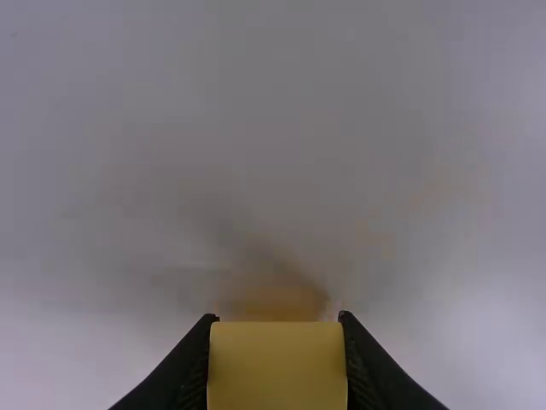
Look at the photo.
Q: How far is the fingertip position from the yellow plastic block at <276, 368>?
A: 0.6 inches
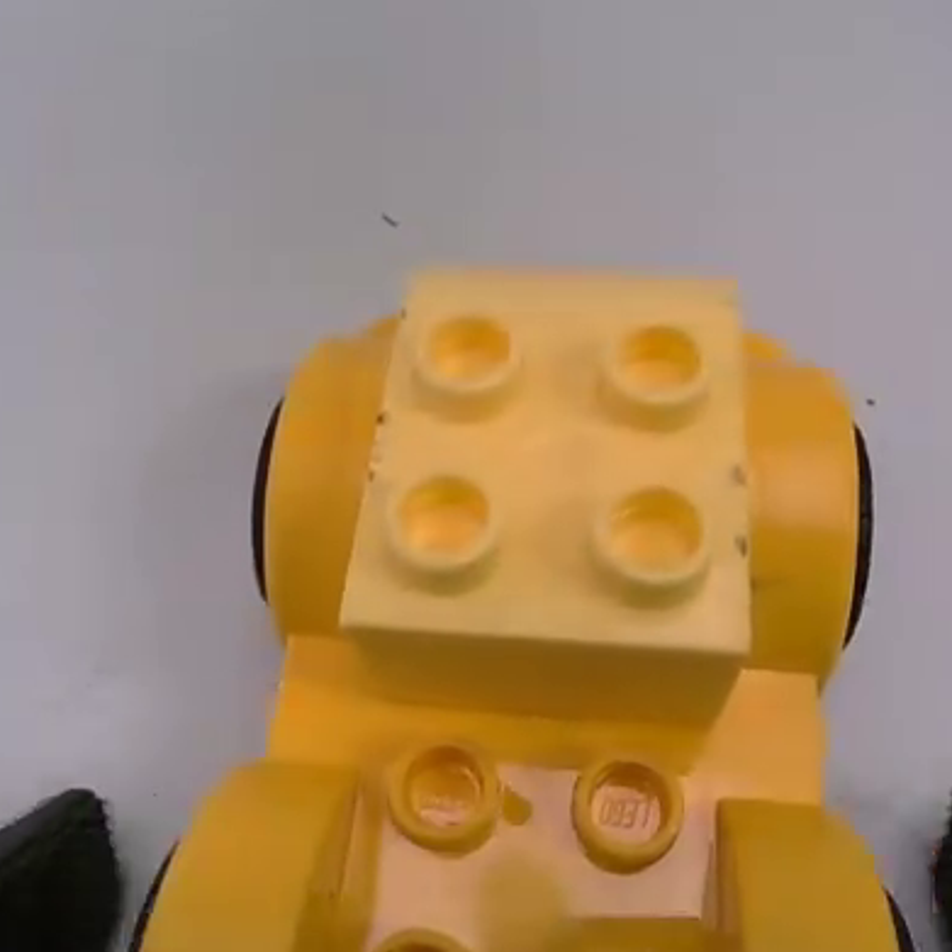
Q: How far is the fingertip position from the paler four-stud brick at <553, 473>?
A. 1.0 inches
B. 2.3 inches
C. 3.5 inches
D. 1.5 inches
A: D.
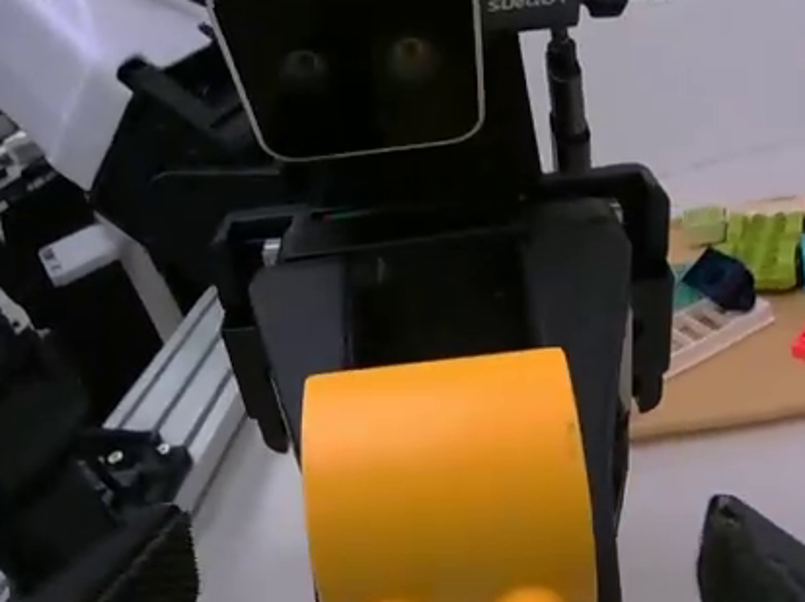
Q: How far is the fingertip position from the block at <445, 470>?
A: 0.6 inches
